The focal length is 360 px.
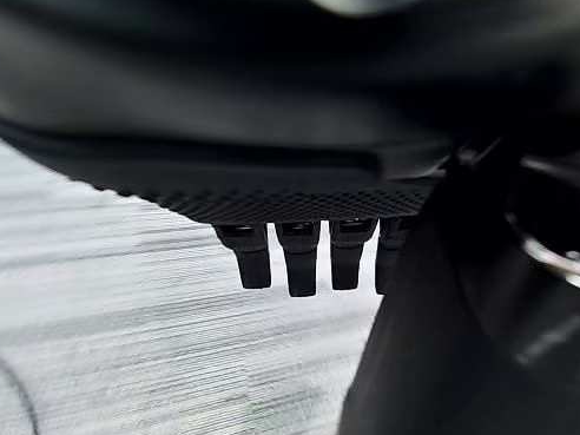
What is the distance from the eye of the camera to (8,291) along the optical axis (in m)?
0.622

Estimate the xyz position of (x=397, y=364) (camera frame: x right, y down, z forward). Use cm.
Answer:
(2.2, 2.9, 6.7)

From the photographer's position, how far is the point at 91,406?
0.551 meters

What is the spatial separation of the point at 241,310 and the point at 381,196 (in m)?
0.592

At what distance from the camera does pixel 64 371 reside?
0.570 m

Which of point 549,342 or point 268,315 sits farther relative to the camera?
point 268,315

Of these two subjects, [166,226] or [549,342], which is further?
[166,226]

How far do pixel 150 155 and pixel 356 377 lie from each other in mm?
68

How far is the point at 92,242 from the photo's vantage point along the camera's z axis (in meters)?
0.670

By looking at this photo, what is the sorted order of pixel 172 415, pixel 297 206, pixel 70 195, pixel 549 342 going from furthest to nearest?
1. pixel 70 195
2. pixel 172 415
3. pixel 297 206
4. pixel 549 342

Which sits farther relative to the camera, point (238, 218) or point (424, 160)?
point (238, 218)

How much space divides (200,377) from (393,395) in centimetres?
58.2

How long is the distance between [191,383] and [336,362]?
24.4 centimetres

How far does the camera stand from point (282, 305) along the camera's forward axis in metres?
0.634

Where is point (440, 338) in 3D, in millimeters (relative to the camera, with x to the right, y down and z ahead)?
(27, 22, 60)

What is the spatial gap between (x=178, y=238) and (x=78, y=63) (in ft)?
2.160

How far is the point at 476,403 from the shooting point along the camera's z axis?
0.055 m

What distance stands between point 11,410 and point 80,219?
12.64 inches

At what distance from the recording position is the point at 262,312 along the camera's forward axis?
24.70 inches

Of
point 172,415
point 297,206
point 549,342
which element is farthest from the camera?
point 172,415

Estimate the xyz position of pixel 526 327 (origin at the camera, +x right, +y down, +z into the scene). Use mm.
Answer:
(35, 16, 49)

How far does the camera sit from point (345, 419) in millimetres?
84

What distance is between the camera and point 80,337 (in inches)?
23.41
